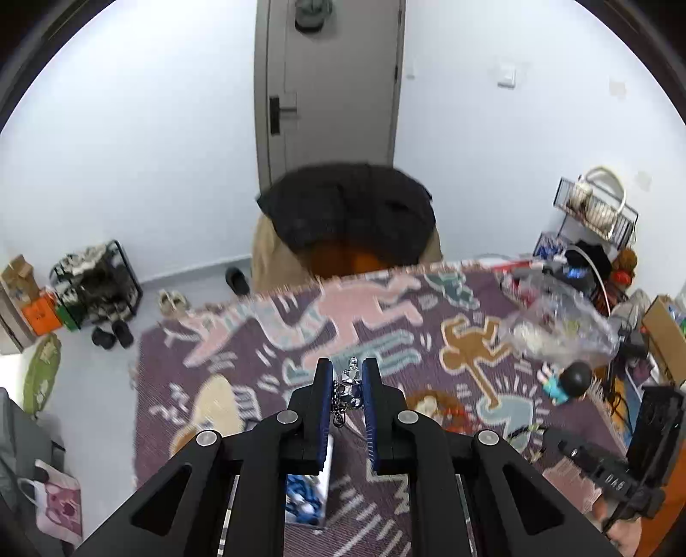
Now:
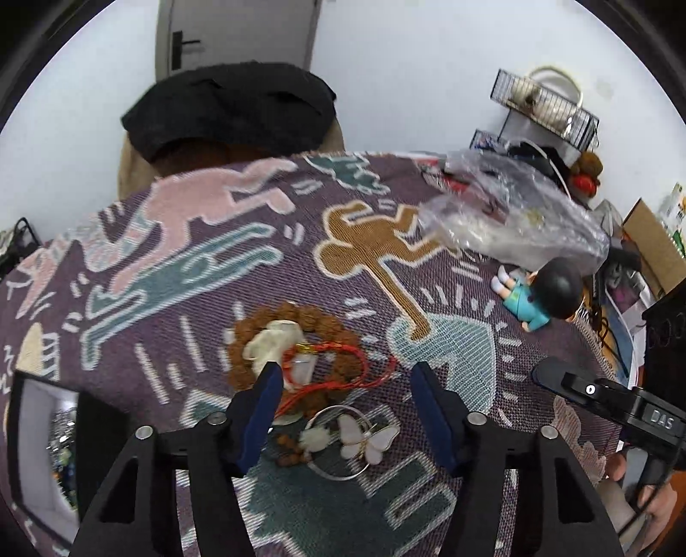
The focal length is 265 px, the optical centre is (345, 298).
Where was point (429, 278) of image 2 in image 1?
[501, 372]
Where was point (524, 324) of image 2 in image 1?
[553, 400]
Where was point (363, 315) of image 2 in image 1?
[465, 394]
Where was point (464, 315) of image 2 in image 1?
[517, 395]
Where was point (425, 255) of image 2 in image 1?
[499, 357]
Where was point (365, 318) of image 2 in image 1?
[466, 396]
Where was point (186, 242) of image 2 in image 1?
[355, 339]
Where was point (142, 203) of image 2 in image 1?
[314, 301]
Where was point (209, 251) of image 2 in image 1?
[376, 350]
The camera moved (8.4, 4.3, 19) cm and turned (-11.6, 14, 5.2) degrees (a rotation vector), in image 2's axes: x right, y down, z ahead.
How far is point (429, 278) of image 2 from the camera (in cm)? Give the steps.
Match in image 1: (501, 372)
Lens distortion: too large to triangulate
Depth by eye ≈ 26.0 cm
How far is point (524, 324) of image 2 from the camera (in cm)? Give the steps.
Match in image 1: (553, 400)
Lens distortion: too large to triangulate
Depth by eye ≈ 24.3 cm
